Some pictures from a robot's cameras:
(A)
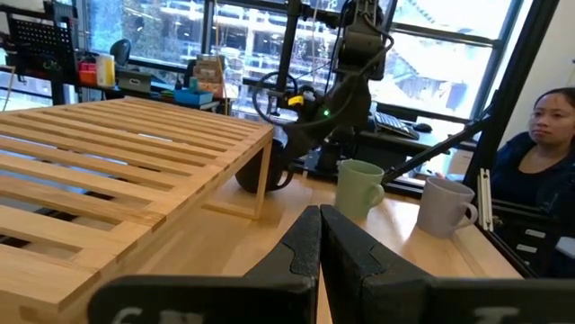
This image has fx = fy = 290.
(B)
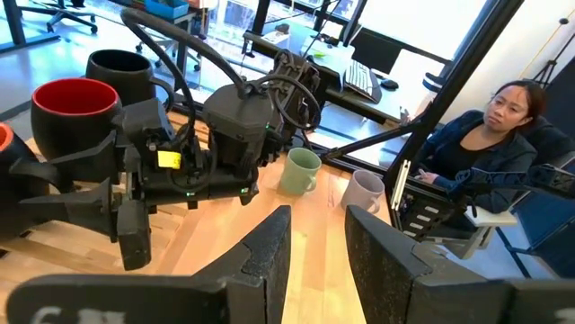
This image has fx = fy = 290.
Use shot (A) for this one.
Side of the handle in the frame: right.
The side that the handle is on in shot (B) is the left.
